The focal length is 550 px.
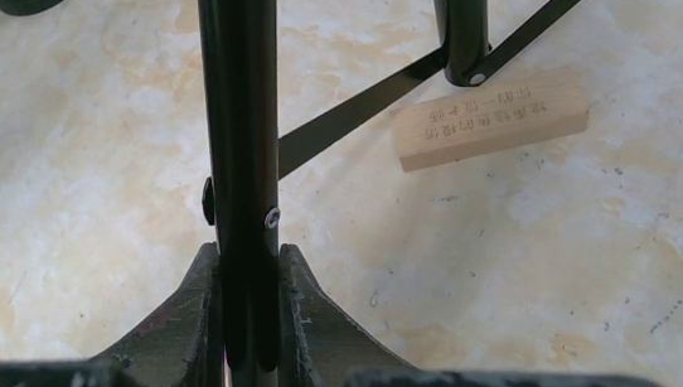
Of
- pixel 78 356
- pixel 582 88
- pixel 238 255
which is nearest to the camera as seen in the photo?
pixel 238 255

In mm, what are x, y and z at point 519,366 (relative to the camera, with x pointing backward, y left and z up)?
(-207, -64, -62)

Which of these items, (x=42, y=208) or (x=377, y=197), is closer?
(x=377, y=197)

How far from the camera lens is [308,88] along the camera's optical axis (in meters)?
0.278

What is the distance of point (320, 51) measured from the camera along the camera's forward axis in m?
0.285

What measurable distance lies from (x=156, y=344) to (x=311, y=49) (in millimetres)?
230

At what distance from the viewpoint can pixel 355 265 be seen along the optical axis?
0.236m

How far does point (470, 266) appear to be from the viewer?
0.738 feet

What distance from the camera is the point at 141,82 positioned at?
31.0 centimetres

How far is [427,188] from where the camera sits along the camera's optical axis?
0.242 metres

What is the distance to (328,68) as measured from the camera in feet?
0.918

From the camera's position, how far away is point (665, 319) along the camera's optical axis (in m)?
0.203

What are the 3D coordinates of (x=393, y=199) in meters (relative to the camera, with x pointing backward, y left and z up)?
(-0.244, -0.022, -0.003)

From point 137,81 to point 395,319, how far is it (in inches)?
8.00

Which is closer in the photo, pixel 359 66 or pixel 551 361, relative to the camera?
pixel 551 361

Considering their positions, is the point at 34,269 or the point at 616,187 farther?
the point at 34,269

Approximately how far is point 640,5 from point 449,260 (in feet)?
0.462

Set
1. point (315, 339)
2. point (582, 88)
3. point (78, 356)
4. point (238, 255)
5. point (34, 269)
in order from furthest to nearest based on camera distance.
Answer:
point (34, 269), point (78, 356), point (582, 88), point (238, 255), point (315, 339)

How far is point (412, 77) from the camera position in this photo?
0.786ft

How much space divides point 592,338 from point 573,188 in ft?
0.189

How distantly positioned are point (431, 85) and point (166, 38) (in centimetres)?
16.5

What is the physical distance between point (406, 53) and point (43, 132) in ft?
0.727

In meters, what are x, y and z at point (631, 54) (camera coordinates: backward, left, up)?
(-0.244, -0.121, 0.059)
